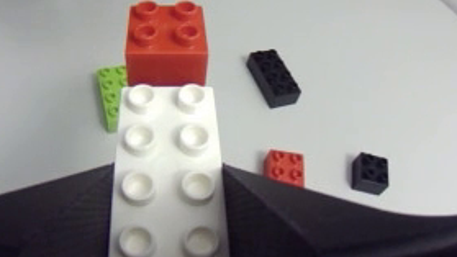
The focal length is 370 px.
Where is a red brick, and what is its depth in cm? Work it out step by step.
Pixel: (167, 45)
Edge pixels: (126, 42), (207, 42)
Size in the image = 207 − 126 = 81 px
Physical size ≈ 3.3 cm
Distance = focal length × physical size / size in the image = 370 × 3.3 / 81 = 15.1 cm
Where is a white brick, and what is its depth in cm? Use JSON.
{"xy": [177, 185], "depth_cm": 10.6}
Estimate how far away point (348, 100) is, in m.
0.380
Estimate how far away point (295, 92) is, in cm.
35.5
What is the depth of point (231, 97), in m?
0.370
